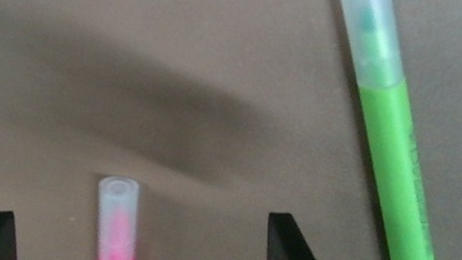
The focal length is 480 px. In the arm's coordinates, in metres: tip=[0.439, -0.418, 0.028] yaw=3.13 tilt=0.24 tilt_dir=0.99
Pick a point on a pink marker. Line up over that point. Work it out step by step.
Pink marker: at (116, 190)
Where the gripper would land: (157, 192)
Error right in the picture ≈ -0.016 m
Error up in the picture ≈ 0.003 m
Picture right, in the arm's axes = (cos(yaw), sin(yaw)) = (cos(3.13), sin(3.13)) = (-1.000, 0.012)
Picture up, in the arm's axes = (-sin(yaw), cos(yaw)) = (-0.012, -1.000)
Move = error right × picture right + error up × picture up = -0.016 × (-1.000, 0.012) + 0.003 × (-0.012, -1.000) = (0.016, -0.003) m
New position = tip + move = (0.439, -0.418) + (0.016, -0.003) = (0.455, -0.421) m
Length of the move = √(0.016² + (-0.003)²) = 0.016 m
Lined up before moving (within 0.02 m)? 0.016 < 0.02, so yes
